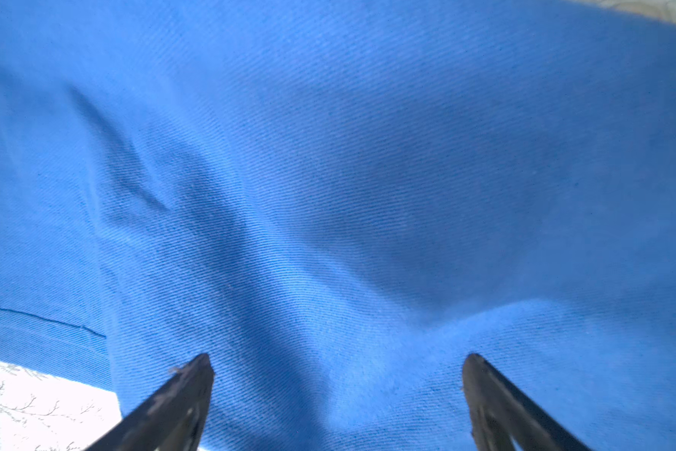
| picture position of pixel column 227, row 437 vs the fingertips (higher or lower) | Lower. |
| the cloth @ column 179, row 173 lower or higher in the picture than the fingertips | Higher. |
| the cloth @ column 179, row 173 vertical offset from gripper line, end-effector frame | Up: 5.3 centimeters. |
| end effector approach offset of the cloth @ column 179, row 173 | 5.4 centimeters. |
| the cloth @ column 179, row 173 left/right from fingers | Left: 7.5 centimeters. |
